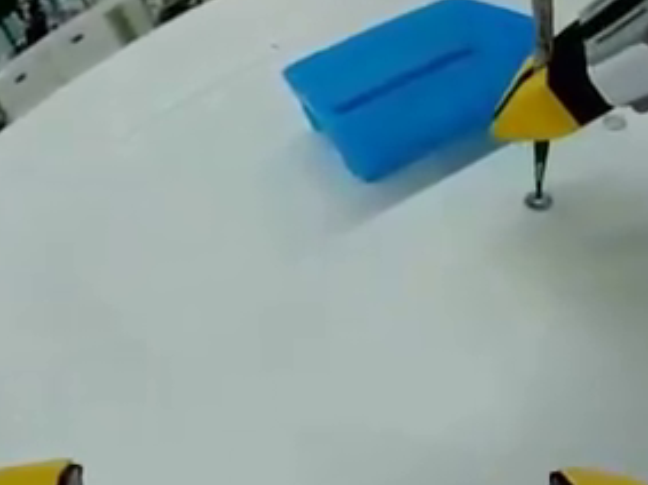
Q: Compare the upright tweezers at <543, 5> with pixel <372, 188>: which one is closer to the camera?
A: the upright tweezers at <543, 5>
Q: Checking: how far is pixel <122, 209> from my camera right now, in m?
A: 0.400 m
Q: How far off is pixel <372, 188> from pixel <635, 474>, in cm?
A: 21.8 cm
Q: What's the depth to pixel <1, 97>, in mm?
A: 2188 mm
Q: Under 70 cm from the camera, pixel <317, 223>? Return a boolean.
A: true
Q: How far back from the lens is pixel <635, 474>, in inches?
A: 5.3 in
